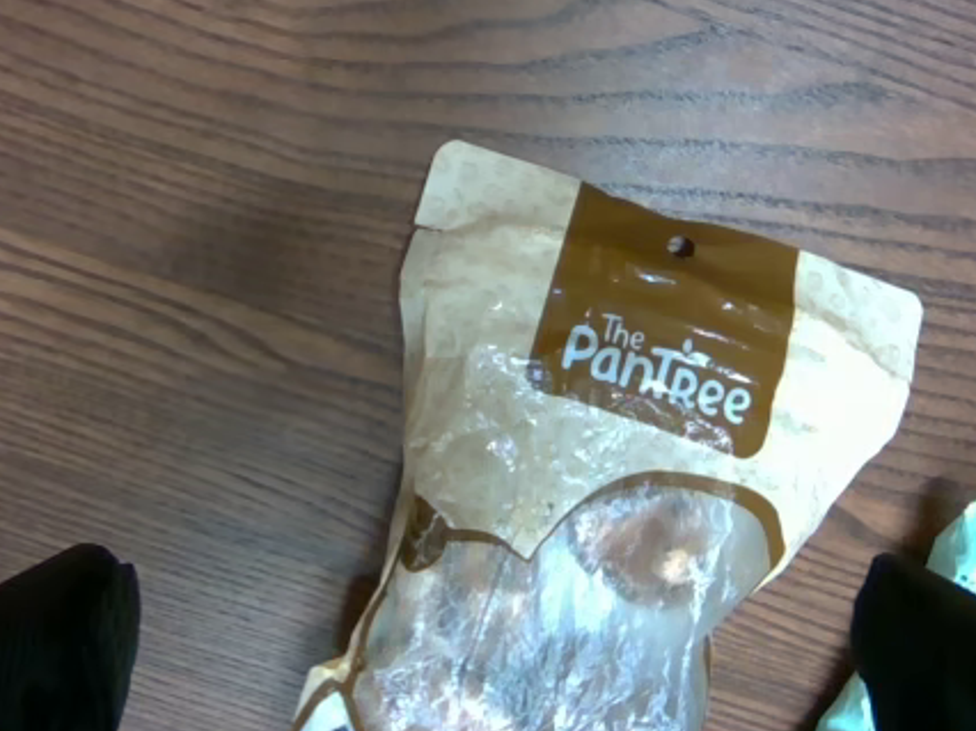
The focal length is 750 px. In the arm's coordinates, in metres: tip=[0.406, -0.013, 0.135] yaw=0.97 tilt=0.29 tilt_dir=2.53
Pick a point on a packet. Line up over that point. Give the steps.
Packet: at (658, 363)
Going straight down, the gripper lands at: (478, 379)
Offset right in the image ≈ 0.049 m
Offset up in the image ≈ 0.006 m
Image right, in the arm's axes = (cos(yaw), sin(yaw)) = (cos(0.97), sin(0.97)) = (0.565, 0.825)
Image up, in the arm's axes = (-sin(yaw), cos(yaw)) = (-0.825, 0.565)
Move = offset right × image right + offset up × image up = 0.049 × (0.565, 0.825) + 0.006 × (-0.825, 0.565) = (0.023, 0.044) m
New position = tip + move = (0.406, -0.013) + (0.023, 0.044) = (0.429, 0.031) m
Distance to move = √(0.023² + 0.044²) = 0.050 m
Lined up already (within 0.02 m)? 0.050 ≥ 0.02, so no
